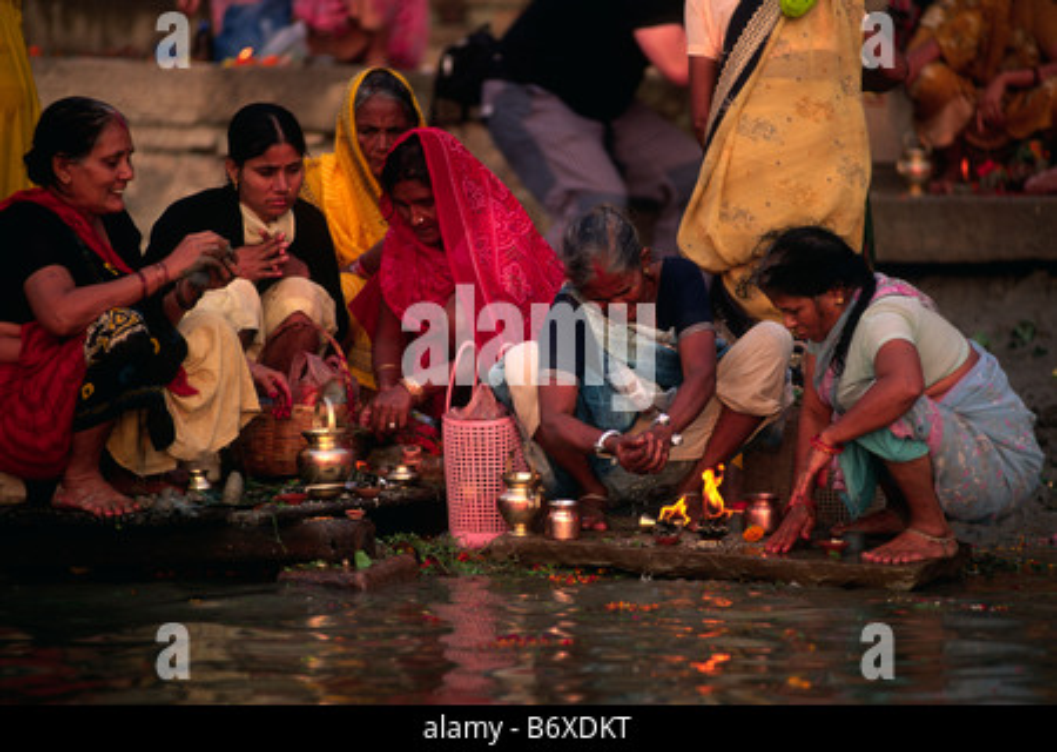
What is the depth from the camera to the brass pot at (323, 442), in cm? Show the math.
Opposite edges: (327, 399), (327, 498)
Physical size across the line of sight ~ 34.9 cm
Apparent size = 498 - 399 = 99 px
Focal length ~ 3680 px
Depth = focal length * physical size / apparent size = 3680 * 34.9 / 99 = 1297.3 cm
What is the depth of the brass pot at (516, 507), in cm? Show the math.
Opposite edges: (520, 471), (520, 536)
Physical size across the line of sight ~ 22.3 cm
Apparent size = 536 - 471 = 65 px
Depth = focal length * physical size / apparent size = 3680 * 22.3 / 65 = 1262.5 cm
